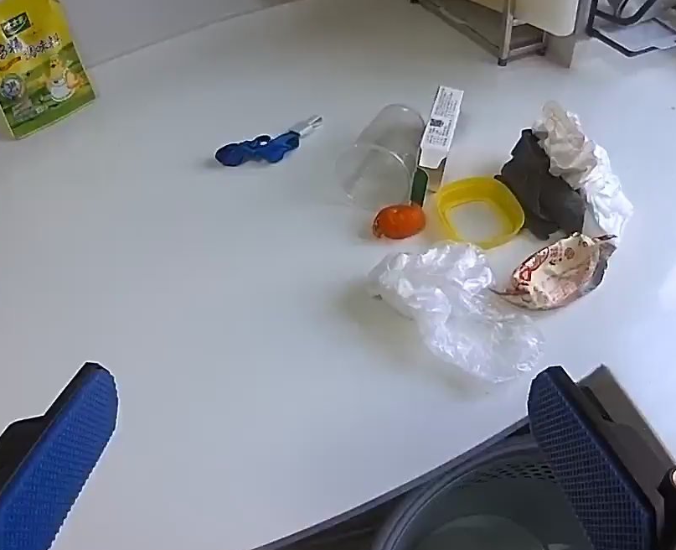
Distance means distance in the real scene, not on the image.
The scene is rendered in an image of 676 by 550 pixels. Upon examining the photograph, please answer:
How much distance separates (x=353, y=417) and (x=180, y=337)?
0.148 metres

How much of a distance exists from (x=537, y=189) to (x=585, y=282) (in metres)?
0.089

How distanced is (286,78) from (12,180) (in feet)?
1.168

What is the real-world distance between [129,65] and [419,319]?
1.664 feet

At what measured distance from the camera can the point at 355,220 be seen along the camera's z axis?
44.7 cm

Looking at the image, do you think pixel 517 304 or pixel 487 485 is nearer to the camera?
pixel 517 304

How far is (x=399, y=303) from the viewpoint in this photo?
368 mm

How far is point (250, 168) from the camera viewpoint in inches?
19.47

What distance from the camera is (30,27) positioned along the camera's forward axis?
493mm

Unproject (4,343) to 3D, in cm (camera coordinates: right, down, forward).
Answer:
(-29.4, 6.8, 38.4)

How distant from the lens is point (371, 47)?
0.619 meters

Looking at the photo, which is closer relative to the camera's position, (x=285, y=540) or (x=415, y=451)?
(x=285, y=540)

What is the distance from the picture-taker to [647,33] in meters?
0.543

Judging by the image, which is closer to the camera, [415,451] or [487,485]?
[415,451]

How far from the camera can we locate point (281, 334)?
385 mm

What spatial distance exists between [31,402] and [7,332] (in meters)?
0.079

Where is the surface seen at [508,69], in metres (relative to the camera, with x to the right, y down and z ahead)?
(0.216, -0.252, 0.578)

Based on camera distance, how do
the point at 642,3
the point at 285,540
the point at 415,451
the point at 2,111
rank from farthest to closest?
the point at 2,111 → the point at 642,3 → the point at 415,451 → the point at 285,540

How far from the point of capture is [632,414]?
13.04 inches

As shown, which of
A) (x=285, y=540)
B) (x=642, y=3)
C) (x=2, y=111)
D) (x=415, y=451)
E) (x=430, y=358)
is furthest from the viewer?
(x=2, y=111)

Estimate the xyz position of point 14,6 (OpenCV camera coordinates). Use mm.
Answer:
(-393, -316, 468)

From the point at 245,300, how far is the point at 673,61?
68.7 cm

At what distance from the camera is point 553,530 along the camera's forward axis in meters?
0.507
